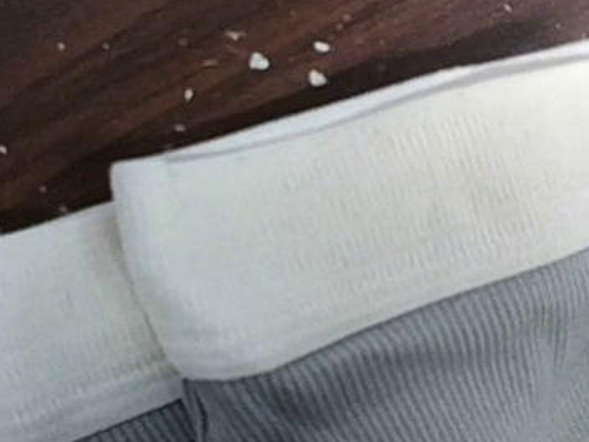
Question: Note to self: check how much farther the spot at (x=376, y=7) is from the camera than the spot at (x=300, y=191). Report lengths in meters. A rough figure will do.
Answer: 0.02

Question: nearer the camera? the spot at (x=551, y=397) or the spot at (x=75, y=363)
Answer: spot at (x=75, y=363)

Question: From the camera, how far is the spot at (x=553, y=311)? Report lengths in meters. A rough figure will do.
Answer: 0.11

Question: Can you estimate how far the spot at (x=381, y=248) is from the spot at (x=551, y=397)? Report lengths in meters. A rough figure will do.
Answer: 0.05

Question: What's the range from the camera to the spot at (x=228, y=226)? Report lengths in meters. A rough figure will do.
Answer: 0.09

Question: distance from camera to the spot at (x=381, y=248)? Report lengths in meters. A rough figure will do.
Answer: 0.10

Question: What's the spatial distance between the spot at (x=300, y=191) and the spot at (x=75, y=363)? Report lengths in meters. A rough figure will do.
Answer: 0.05

